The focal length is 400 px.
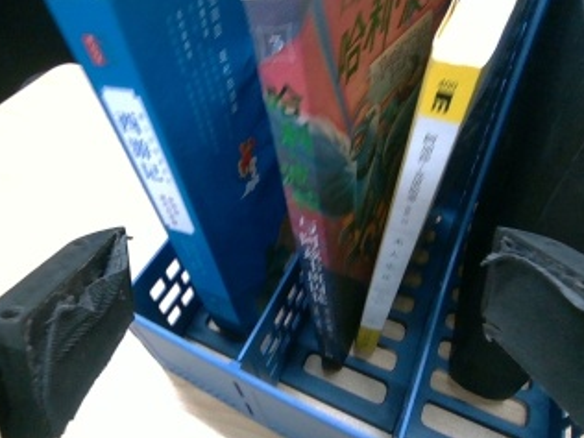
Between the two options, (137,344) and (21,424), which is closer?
(21,424)

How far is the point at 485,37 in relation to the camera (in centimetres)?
12.1

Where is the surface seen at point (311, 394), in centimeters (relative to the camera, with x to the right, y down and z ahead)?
(1.3, 11.8, 26.9)

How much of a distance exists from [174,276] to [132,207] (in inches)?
6.43

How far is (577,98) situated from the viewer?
0.454 feet

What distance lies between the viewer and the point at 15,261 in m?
0.364

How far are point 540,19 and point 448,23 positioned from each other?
74 millimetres

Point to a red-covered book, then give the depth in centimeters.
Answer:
(335,135), 15.8 centimeters

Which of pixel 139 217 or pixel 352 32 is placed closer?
pixel 352 32

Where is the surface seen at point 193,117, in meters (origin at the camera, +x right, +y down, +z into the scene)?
(-0.043, -0.044, 0.172)

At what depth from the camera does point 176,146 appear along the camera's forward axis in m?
0.168

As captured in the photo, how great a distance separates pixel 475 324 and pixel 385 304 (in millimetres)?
54

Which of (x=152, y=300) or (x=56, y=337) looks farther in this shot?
(x=152, y=300)

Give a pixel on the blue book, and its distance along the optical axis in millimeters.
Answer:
(180, 152), 172 millimeters

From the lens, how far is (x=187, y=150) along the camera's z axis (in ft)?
0.576

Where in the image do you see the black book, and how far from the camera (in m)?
[568, 152], 0.136 m

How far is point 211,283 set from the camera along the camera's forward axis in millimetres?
246

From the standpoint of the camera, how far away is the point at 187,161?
0.178 meters

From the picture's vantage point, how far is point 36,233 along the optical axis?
38.6 cm

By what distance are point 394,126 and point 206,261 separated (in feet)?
0.432
